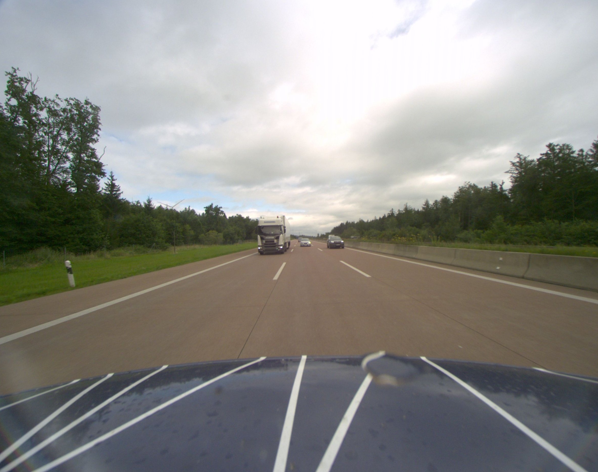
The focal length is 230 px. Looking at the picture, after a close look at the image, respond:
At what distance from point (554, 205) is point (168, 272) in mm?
83129

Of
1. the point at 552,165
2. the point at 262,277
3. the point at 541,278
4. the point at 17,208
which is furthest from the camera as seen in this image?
the point at 552,165

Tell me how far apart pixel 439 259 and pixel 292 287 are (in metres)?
8.69

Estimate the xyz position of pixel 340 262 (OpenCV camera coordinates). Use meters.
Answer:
(2.60, 1.68, 14.41)

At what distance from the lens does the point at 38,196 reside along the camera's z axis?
34165 millimetres

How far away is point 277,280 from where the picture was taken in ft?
30.6

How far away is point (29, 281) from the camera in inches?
573

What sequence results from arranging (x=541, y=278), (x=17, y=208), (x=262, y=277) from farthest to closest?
(x=17, y=208) → (x=262, y=277) → (x=541, y=278)

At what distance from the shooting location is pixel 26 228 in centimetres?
3555

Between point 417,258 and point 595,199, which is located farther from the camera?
point 595,199

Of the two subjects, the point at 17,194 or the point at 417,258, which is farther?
the point at 17,194

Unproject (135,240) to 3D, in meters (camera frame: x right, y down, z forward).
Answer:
(-31.55, 0.83, 45.45)

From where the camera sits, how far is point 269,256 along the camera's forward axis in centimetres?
2142

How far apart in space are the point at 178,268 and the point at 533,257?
16.9 meters

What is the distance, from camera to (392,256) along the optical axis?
1731 centimetres

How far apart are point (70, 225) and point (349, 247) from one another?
47.3m

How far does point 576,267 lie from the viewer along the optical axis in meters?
5.94

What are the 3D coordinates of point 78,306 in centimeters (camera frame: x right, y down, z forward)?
(-596, 192, 638)

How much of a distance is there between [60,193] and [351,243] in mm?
47235

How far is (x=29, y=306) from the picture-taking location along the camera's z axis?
664cm

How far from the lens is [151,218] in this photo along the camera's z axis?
162ft

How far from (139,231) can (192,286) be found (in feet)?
156

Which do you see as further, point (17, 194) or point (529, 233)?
point (529, 233)
